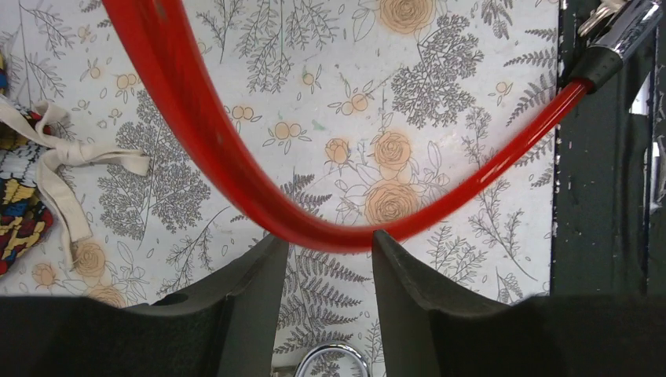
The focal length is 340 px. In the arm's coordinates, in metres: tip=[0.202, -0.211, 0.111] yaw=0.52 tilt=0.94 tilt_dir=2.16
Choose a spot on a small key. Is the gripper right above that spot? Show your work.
Small key: at (598, 17)
Where the gripper would land: (343, 226)
Gap right in the image: about 0.178 m
Gap up in the image: about 0.147 m
Image right, in the arm's axes = (cos(yaw), sin(yaw)) = (cos(0.52), sin(0.52)) = (0.868, 0.497)
Image up, in the arm's axes = (-sin(yaw), cos(yaw)) = (-0.497, 0.868)
Move = gap right * image right + gap up * image up = 0.178 * (0.868, 0.497) + 0.147 * (-0.497, 0.868) = (0.081, 0.216) m
Goal = tip + move = (0.202, -0.211) + (0.081, 0.216) = (0.283, 0.005) m
Distance to move = sqrt(0.081^2 + 0.216^2) = 0.231 m
Lined up (within 0.02 m)? 0.231 >= 0.02, so no
